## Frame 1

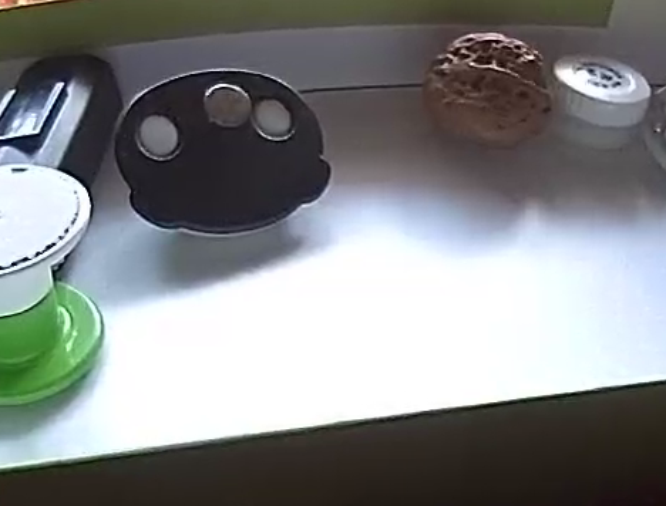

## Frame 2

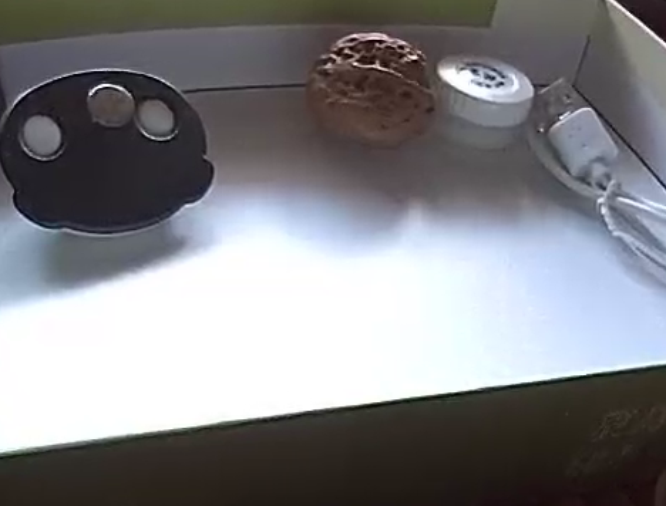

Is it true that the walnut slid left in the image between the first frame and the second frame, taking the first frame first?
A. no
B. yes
B
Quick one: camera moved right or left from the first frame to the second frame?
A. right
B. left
A
